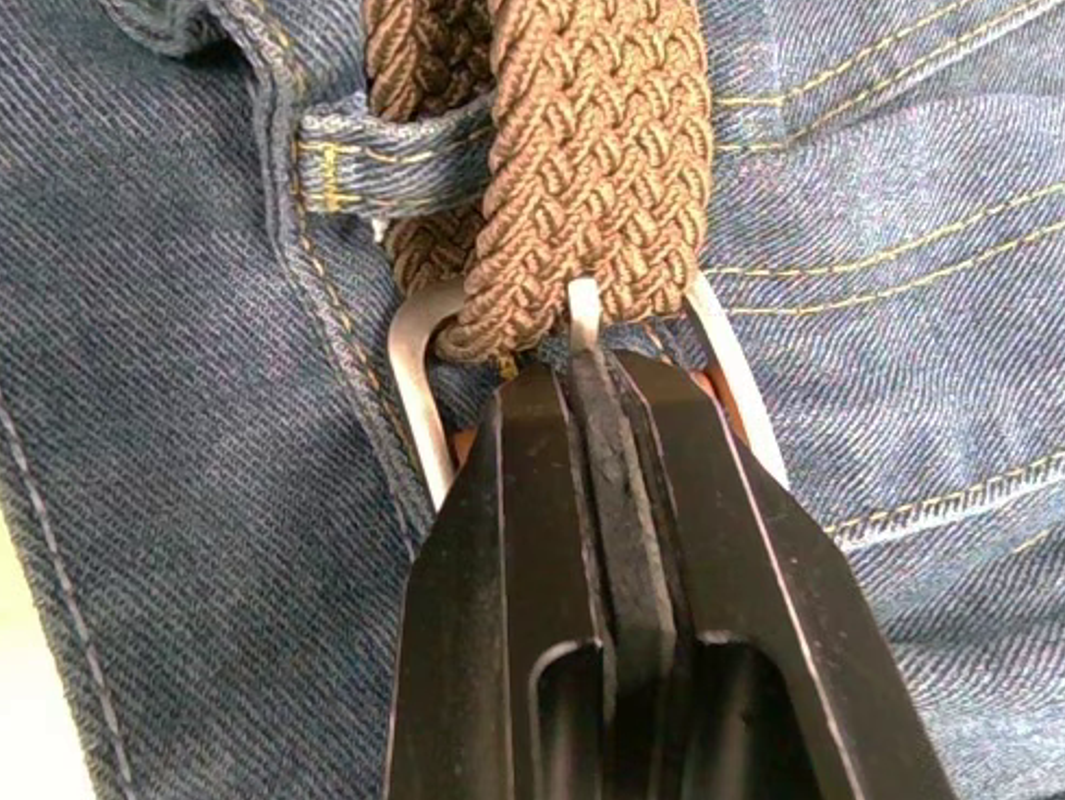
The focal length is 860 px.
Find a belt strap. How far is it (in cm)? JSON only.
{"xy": [573, 3], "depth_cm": 8.2}
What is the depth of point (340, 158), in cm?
9.2
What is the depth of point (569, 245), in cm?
8.8
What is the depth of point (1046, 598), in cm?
12.0
